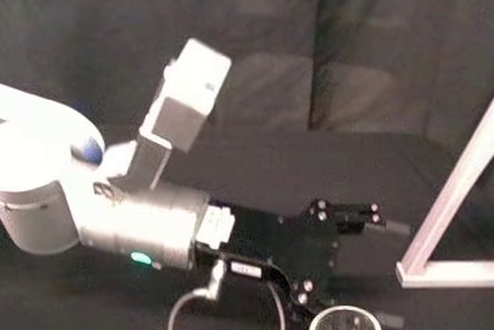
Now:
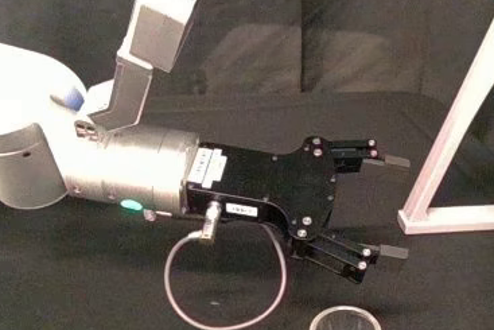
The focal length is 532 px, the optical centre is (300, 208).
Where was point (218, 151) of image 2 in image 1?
[227, 210]
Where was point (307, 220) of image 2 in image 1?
[308, 284]
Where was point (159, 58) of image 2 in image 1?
[179, 139]
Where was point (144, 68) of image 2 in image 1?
[164, 146]
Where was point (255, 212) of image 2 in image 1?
[258, 272]
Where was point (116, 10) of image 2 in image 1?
[135, 43]
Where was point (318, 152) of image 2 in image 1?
[322, 216]
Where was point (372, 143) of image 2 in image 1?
[374, 208]
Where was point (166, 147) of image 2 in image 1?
[177, 206]
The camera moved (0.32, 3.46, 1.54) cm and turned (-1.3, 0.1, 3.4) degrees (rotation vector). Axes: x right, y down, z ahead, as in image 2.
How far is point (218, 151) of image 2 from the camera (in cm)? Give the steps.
Same point in image 1: (227, 210)
Lens distortion: small
Without the rotation = (227, 210) rotated by (1.3, -0.1, -3.4) degrees = (226, 202)
Shift in y = 202 − 151 = 51 px
Pixels from centre = 202 − 208 = -6 px
Depth = (focal length × move down − pixels from centre × move ahead) / shift = (532 × 3.46 − (-6) × 1.54) / 51 = (1840.72 − (-9.24)) / 51 = 1849.96 / 51 = 36.3 cm
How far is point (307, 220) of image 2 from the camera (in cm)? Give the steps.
Same point in image 1: (308, 284)
Lens distortion: small
Without the rotation = (308, 284) rotated by (1.3, -0.1, -3.4) degrees = (311, 271)
Shift in y = 271 − 220 = 51 px
Pixels from centre = 271 − 208 = 63 px
Depth = (focal length × move down − pixels from centre × move ahead) / shift = (532 × 3.46 − 63 × 1.54) / 51 = (1840.72 − 97.02) / 51 = 1743.7 / 51 = 34.2 cm
